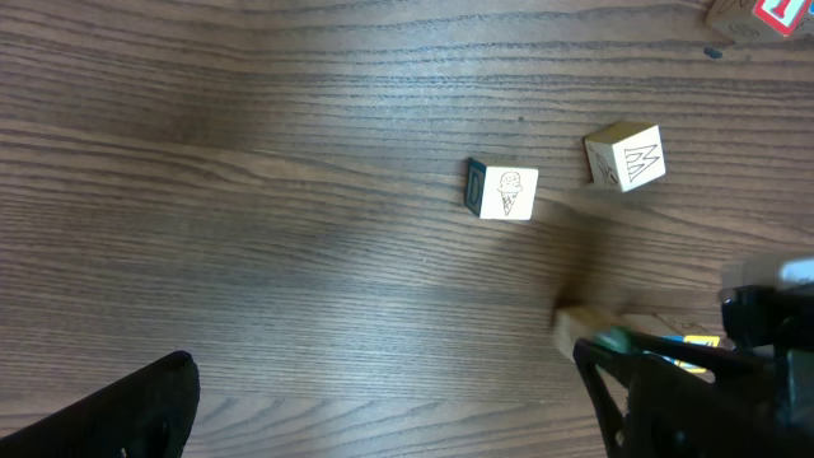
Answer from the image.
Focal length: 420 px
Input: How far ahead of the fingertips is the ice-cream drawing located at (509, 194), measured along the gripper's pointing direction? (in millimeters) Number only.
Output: 140
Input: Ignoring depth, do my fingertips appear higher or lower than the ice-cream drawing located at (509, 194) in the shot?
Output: lower
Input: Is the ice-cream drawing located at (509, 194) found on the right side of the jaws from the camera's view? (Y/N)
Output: Y
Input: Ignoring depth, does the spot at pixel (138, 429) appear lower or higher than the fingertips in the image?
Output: lower
